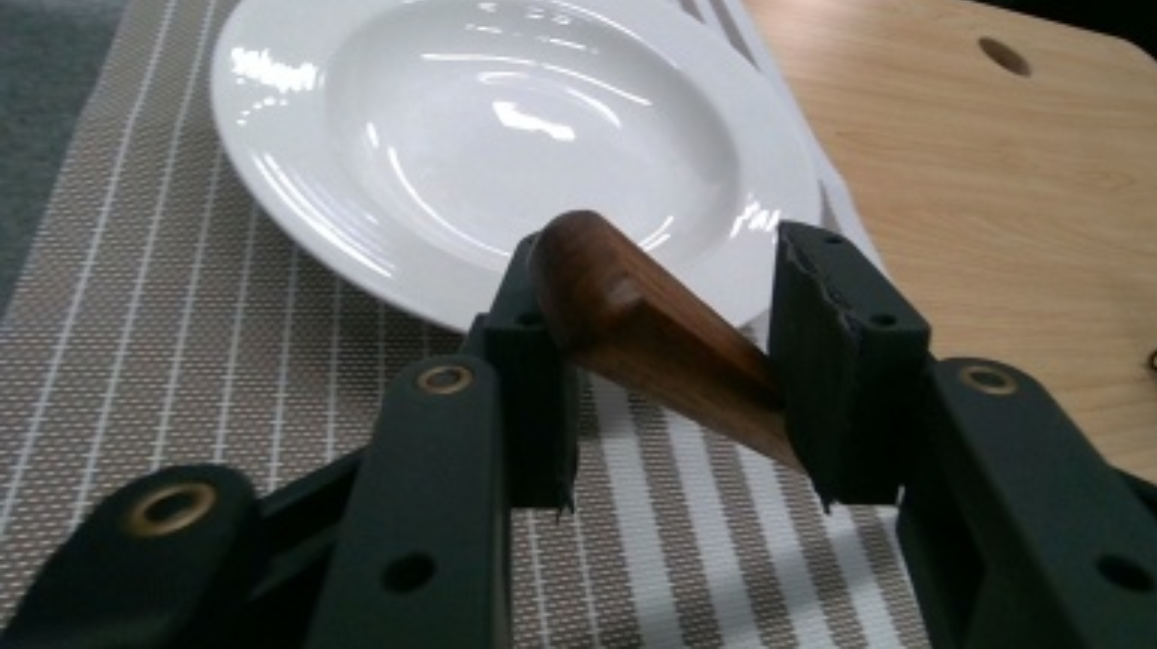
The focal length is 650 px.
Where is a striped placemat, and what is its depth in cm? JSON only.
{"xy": [196, 350], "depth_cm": 17.5}
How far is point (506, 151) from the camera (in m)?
0.252
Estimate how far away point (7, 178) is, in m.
0.938
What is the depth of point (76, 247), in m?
0.181
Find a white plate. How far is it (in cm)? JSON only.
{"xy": [467, 91], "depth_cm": 26.3}
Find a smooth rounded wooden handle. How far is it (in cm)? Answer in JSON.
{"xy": [713, 386], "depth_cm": 9.0}
